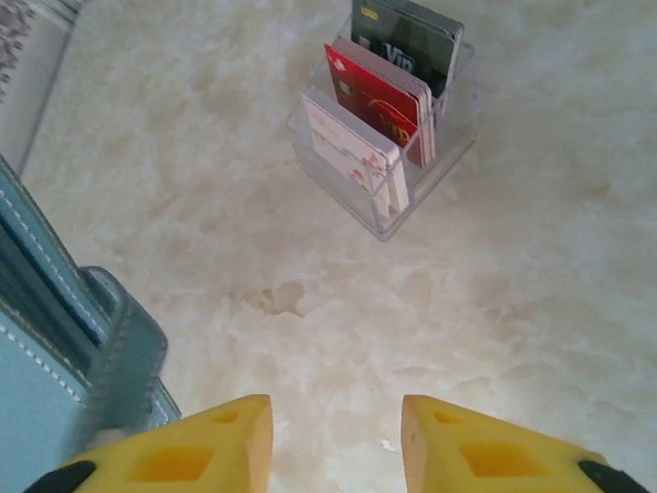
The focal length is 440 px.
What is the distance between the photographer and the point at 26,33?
2.286 feet

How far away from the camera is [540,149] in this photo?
0.267 m

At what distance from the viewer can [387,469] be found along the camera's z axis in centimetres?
25.8

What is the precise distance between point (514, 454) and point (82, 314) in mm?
98

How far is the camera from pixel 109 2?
65.4 cm

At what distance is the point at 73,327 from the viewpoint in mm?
106

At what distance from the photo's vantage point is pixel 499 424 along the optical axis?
7.4 cm

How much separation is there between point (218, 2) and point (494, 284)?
17.58 inches

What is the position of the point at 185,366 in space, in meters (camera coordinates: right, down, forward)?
(-0.120, 0.101, 0.366)

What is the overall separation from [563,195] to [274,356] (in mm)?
221

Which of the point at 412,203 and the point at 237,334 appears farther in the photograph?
the point at 237,334

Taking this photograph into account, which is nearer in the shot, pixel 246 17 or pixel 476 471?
pixel 476 471

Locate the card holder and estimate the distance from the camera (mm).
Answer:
(46, 348), 98 mm

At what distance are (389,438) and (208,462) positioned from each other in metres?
0.221

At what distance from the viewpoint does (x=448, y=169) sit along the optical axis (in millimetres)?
293

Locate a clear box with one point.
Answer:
(385, 126)

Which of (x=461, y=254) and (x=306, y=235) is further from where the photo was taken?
(x=306, y=235)

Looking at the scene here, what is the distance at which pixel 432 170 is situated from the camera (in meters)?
0.290

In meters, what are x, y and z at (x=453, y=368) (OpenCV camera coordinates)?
(0.074, 0.072, 0.256)
